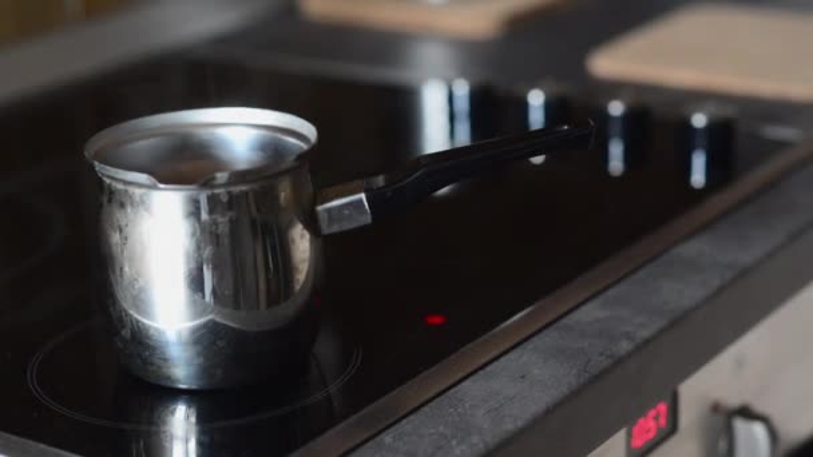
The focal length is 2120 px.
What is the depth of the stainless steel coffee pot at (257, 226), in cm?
81.4
